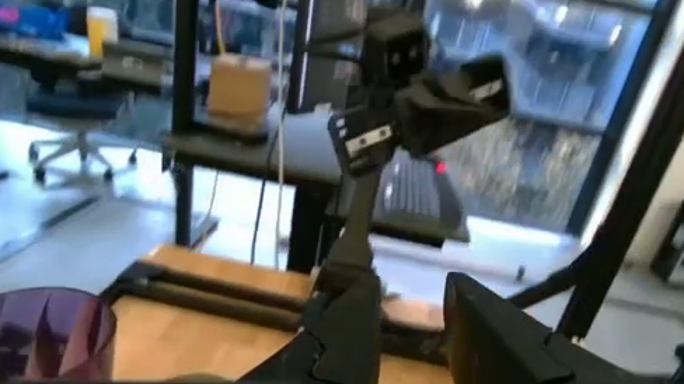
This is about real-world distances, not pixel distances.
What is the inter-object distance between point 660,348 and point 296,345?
3.16 m

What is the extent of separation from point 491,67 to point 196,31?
80.4cm

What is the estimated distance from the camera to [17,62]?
188.4cm

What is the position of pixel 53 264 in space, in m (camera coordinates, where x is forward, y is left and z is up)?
(2.201, 1.357, -0.344)

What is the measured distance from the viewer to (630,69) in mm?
3151

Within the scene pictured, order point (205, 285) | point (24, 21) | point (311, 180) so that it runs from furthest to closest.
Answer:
point (24, 21), point (311, 180), point (205, 285)

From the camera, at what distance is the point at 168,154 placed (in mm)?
1106

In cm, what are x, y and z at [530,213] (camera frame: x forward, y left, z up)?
(359.3, -153.6, -17.6)

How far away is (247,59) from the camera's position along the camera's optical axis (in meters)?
1.29

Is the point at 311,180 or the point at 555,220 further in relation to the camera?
the point at 555,220

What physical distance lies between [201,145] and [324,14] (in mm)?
444

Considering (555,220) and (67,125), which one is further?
(555,220)

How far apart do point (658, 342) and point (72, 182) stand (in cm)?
370.5

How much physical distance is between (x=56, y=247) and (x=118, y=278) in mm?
1863

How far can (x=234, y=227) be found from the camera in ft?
8.79

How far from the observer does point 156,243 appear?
2522mm

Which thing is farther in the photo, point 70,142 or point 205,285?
point 70,142

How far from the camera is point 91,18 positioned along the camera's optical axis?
1.94m

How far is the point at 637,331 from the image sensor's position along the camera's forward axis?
257.3 centimetres

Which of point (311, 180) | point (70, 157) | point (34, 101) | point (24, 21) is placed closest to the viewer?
point (311, 180)

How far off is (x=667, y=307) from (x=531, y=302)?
2999 millimetres

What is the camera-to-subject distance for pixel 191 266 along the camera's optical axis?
84.7 cm

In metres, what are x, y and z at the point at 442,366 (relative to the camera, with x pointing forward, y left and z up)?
(0.719, -0.165, -0.286)
